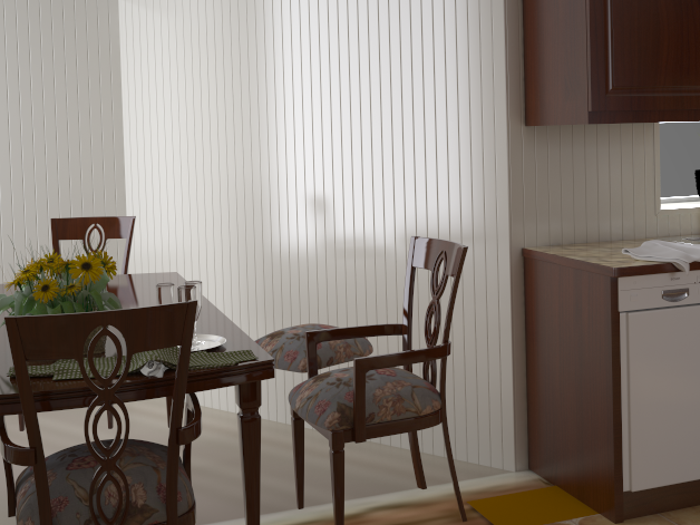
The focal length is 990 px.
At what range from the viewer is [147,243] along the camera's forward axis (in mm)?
4890

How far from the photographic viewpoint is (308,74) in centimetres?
409

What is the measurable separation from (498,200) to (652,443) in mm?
999

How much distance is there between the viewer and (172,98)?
4656 mm

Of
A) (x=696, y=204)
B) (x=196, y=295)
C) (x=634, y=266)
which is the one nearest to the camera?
(x=196, y=295)

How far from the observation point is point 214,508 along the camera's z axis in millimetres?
3469

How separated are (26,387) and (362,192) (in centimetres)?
226

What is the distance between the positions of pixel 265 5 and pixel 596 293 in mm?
1988

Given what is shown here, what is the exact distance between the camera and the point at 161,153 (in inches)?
187

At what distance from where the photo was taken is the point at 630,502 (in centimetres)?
316

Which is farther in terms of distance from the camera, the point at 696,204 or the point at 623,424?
the point at 696,204

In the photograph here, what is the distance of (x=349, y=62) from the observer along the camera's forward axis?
3.94 m

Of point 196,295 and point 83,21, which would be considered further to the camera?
point 83,21

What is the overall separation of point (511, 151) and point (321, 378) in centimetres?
127

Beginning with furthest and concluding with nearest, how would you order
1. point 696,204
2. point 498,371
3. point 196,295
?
point 696,204 > point 498,371 > point 196,295

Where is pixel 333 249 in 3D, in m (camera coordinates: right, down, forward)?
(-0.07, -0.06, 4.11)

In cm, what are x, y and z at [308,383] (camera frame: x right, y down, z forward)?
(-11, 33, 272)

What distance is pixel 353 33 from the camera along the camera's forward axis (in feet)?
12.8

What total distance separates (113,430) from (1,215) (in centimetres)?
120

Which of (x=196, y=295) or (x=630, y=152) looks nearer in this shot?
(x=196, y=295)

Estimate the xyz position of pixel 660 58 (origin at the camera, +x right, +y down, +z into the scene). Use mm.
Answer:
(1024, -670, 3145)

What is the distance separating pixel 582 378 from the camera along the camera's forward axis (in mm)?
3248

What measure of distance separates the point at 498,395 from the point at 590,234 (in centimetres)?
69
